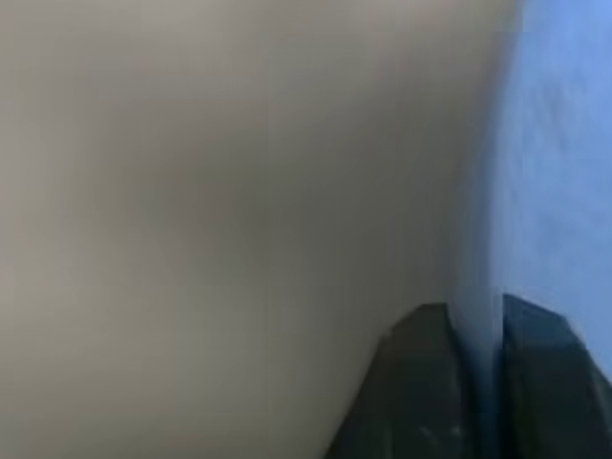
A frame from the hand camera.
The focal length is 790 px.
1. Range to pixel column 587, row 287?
roughly 11.4cm
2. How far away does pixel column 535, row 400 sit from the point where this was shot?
roughly 6.9cm
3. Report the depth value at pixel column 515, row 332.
roughly 7.7cm
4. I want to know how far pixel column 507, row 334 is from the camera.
roughly 7.8cm
